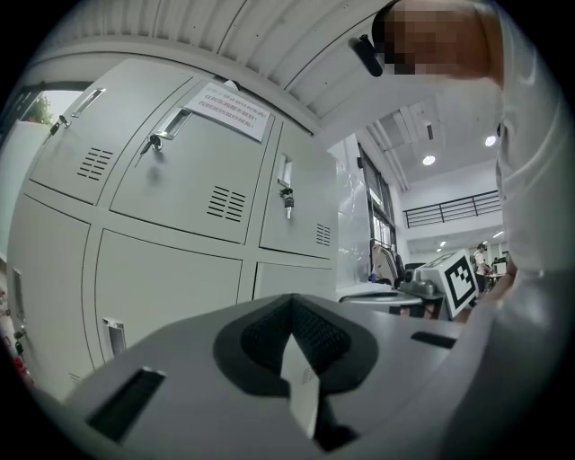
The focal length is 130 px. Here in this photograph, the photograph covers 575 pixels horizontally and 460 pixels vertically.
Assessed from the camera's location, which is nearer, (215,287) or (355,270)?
(215,287)

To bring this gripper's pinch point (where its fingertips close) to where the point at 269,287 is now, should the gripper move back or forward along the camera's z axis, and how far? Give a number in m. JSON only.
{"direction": "forward", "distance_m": 0.170}

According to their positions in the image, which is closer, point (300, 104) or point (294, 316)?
point (294, 316)

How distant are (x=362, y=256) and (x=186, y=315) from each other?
0.79m

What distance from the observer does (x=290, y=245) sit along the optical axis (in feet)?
1.08

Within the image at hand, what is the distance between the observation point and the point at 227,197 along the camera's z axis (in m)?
0.25

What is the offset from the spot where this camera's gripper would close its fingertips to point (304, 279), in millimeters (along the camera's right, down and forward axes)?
(32, 78, 231)

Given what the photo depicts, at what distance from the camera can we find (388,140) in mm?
3076

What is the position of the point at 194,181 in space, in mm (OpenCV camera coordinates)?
(-177, -90, 218)

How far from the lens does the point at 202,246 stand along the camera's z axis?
0.21 m

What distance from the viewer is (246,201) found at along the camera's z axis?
10.94 inches

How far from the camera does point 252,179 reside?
294mm

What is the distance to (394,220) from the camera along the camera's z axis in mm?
4309

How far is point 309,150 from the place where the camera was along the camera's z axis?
440 mm

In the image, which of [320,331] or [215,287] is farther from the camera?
[215,287]

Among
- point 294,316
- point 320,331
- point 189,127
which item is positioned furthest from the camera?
point 189,127

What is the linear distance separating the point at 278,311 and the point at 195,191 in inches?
9.72

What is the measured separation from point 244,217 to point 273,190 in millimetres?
102

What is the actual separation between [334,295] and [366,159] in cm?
452.0

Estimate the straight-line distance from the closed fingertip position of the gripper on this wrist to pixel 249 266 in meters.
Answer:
0.18

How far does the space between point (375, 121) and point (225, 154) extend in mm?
4457

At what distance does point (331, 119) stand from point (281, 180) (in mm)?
1312

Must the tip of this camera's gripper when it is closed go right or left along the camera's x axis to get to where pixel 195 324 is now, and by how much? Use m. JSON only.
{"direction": "left", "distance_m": 0.056}

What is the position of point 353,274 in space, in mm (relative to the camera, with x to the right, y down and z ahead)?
(321, 222, 619)

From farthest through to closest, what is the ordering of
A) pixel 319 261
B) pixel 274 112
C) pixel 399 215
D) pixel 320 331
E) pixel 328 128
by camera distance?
pixel 399 215 → pixel 328 128 → pixel 274 112 → pixel 319 261 → pixel 320 331

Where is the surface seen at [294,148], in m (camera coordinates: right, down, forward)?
(0.017, -0.257, 0.392)

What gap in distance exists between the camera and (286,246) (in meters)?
0.32
